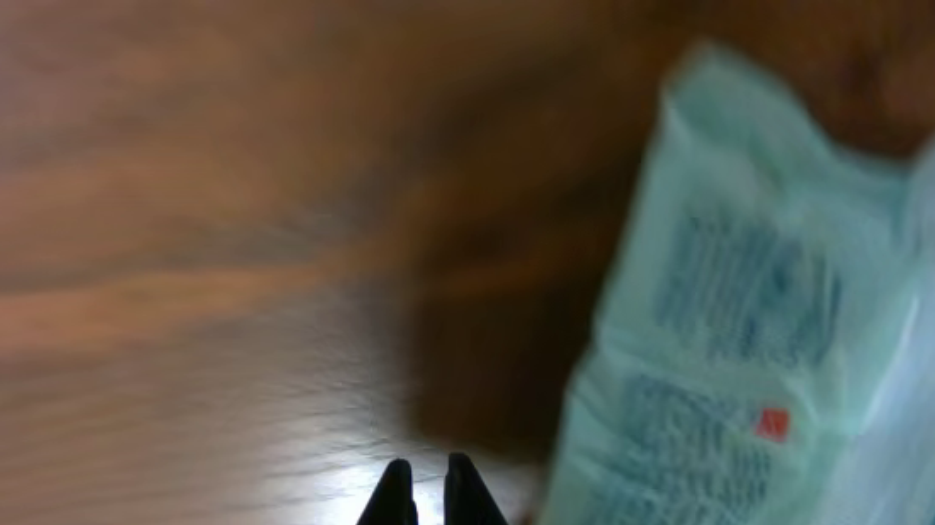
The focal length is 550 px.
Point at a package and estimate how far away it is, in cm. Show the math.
Location: (760, 299)
Endpoints: (599, 313), (877, 404)
Size in pixels = sqrt((877 - 599)**2 + (404 - 313)**2) = 293 px
Real size ~ 5.4 cm
Distance = focal length * real size / size in pixels = 550 * 5.4 / 293 = 10.1 cm
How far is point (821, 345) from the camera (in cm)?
10.2
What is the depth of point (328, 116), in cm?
11.4
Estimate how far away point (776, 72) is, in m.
0.100
